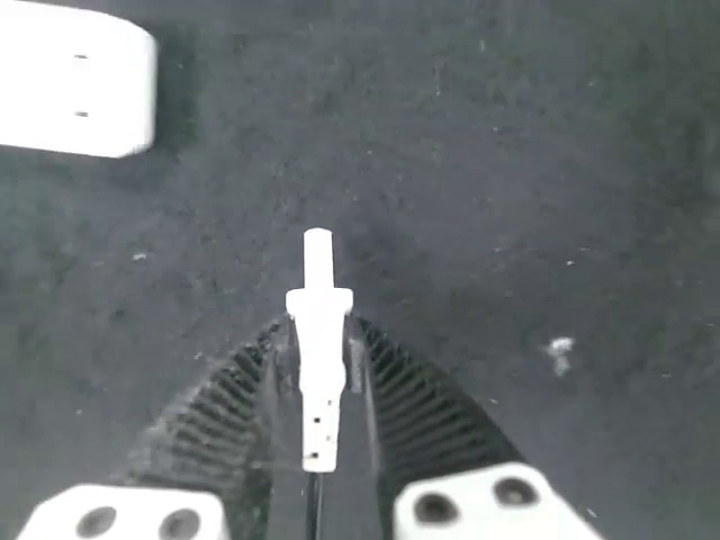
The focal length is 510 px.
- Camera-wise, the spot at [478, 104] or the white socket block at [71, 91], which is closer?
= white socket block at [71, 91]
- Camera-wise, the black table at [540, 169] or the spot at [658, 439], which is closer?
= black table at [540, 169]
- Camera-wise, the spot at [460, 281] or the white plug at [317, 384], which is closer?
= white plug at [317, 384]
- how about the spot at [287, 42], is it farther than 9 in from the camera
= No
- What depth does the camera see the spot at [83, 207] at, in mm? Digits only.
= 136
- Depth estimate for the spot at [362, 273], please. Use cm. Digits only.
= 14.6
